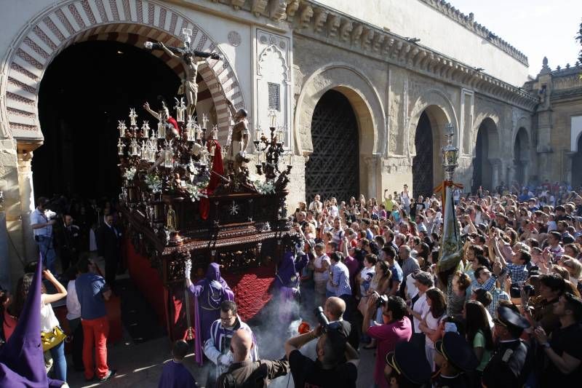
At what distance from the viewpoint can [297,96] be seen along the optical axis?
1172 cm

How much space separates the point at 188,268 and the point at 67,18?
20.3 ft

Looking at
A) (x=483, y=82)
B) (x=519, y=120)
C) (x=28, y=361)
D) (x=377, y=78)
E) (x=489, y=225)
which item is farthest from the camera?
(x=519, y=120)

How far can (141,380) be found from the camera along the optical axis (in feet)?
14.7

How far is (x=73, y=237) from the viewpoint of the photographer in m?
7.89

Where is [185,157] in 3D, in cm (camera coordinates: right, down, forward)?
(-150, -52, 532)

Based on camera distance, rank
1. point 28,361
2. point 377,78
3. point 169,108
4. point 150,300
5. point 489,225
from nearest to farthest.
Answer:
1. point 28,361
2. point 150,300
3. point 489,225
4. point 169,108
5. point 377,78

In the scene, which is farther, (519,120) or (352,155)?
(519,120)

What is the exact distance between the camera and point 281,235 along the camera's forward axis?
19.4ft

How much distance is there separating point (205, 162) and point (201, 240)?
1382 mm

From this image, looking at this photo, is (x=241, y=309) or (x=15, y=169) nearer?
(x=241, y=309)

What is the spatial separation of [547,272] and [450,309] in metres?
1.86

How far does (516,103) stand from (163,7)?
75.6ft

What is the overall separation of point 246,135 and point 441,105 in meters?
14.3

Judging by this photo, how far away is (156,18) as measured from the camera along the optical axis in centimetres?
871

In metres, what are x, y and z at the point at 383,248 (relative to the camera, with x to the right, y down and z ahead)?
(1.26, 0.74, 5.07)

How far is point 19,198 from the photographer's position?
7.14m

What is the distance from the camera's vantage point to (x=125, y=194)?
8539 mm

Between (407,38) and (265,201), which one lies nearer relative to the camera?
(265,201)

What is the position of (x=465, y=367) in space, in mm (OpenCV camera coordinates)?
(1238, 1236, 2650)

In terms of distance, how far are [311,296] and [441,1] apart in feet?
57.8

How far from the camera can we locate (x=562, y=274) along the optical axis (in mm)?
4109

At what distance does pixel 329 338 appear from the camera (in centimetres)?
267
